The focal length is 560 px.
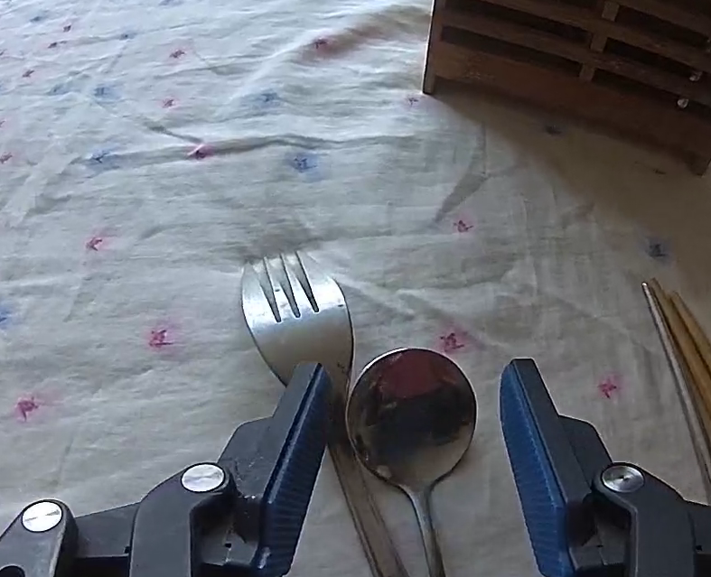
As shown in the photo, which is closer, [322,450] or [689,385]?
[322,450]

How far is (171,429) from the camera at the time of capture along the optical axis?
143mm

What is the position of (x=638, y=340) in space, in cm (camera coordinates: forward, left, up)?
(16.6, -9.2, -1.9)

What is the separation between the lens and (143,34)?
0.835 feet

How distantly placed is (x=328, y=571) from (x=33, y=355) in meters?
0.106

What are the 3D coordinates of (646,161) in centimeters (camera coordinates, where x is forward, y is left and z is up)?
(21.9, -12.9, 5.5)

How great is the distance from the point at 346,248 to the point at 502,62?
10.8 centimetres

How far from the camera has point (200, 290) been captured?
6.64 inches

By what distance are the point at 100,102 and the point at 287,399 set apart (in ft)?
0.597

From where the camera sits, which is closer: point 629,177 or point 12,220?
point 12,220

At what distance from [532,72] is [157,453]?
199 mm

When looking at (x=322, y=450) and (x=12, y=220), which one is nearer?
(x=322, y=450)

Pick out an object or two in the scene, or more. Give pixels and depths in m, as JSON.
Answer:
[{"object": "wooden slatted utensil holder", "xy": [609, 3], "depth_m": 0.176}, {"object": "table", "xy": [122, 93], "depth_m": 0.224}, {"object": "fork", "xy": [294, 309], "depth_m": 0.156}, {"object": "spoon", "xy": [410, 416], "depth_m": 0.138}]

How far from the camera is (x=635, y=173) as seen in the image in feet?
0.700

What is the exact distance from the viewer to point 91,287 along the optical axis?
0.166m

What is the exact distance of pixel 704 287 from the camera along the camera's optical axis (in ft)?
0.589

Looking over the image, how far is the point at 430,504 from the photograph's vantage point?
13.5cm

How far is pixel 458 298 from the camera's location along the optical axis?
17.3 centimetres
